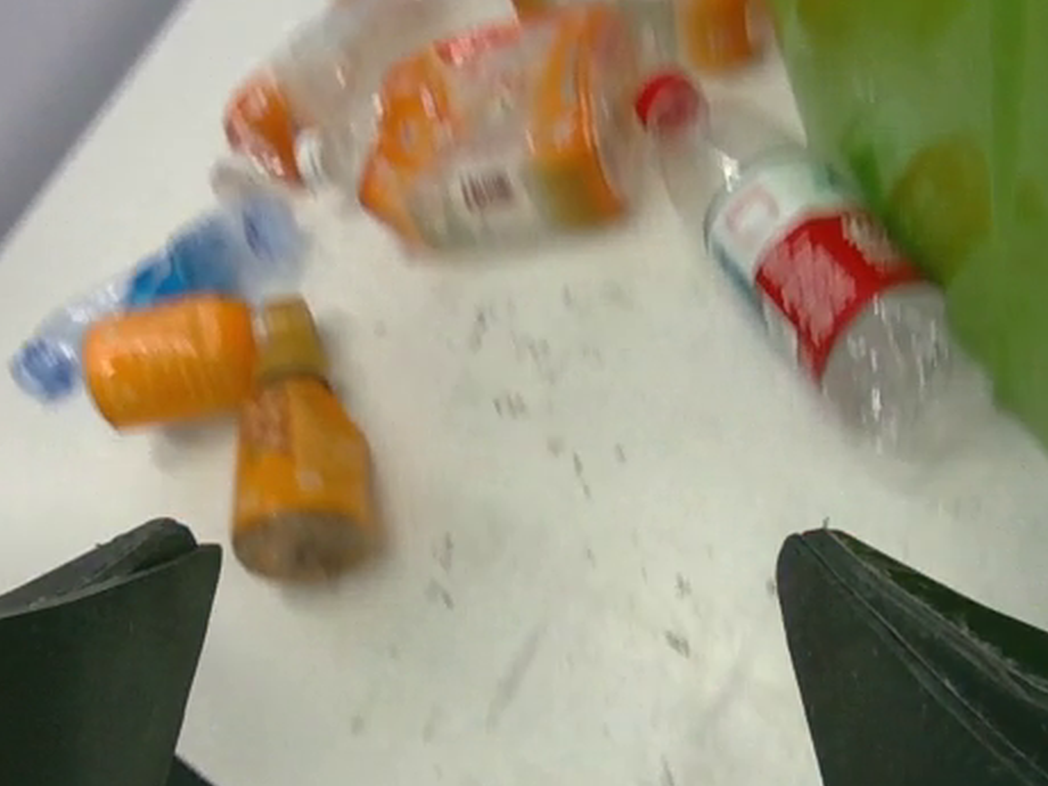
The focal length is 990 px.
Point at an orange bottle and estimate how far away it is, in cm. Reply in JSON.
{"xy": [301, 506], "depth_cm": 44.0}
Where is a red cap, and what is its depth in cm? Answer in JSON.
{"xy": [670, 103], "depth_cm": 48.5}
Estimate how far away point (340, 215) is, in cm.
60.2
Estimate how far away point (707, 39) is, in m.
0.507
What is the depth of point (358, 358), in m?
0.544
